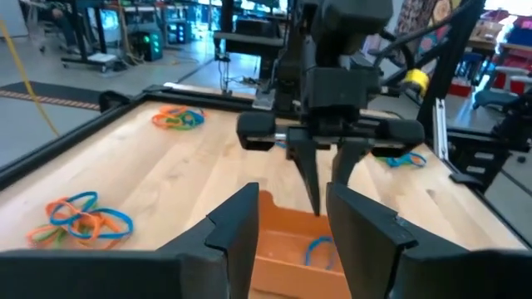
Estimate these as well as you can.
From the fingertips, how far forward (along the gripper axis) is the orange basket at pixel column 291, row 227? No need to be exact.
19 cm
